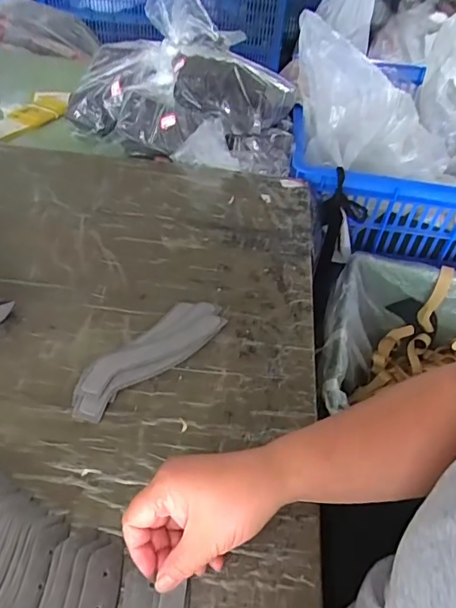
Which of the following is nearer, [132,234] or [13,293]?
[13,293]

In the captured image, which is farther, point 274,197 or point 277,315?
point 274,197

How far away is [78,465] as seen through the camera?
0.417m

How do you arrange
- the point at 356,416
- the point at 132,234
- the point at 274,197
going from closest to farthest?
the point at 356,416 → the point at 132,234 → the point at 274,197

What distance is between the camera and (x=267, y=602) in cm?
35.3

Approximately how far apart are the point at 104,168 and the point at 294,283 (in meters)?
0.335

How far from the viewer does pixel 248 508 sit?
1.104 feet

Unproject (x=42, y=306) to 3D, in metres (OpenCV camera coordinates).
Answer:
(-0.205, 0.003, 0.539)

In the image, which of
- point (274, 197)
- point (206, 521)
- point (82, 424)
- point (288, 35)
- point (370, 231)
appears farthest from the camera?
point (288, 35)

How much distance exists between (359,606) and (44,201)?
590 mm

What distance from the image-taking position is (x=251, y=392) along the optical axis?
0.475 meters

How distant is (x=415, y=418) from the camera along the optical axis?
375mm

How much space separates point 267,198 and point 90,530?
0.477 meters

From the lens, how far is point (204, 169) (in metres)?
0.734

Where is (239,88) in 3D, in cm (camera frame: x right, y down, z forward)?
(1.7, -31.7, 71.6)

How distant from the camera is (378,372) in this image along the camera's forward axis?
843 mm

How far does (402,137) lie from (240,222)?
0.838 ft

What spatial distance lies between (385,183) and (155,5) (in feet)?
1.807

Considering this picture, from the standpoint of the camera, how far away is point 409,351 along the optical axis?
82.1cm

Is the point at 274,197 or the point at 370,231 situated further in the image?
the point at 370,231

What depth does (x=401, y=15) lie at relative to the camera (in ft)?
5.802

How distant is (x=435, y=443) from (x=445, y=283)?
45.7 cm

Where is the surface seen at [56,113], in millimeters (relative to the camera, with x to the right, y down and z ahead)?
(-334, -371, 952)
